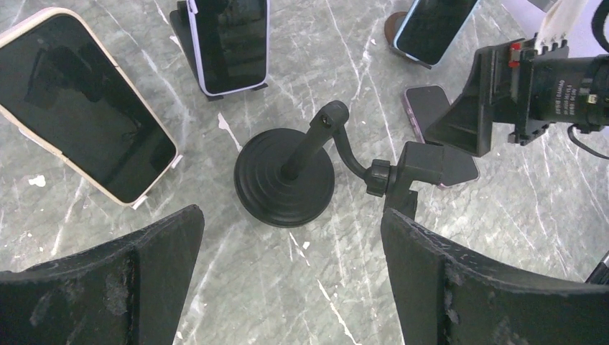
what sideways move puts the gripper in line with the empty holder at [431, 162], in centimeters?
About 8.3 centimeters to the right.

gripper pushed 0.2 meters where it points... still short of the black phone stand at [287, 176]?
Nope.

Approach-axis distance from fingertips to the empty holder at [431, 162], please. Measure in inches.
1.8 inches in the pointing direction.

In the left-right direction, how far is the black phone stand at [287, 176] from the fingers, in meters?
Roughly 0.012 meters to the left for the black phone stand at [287, 176].

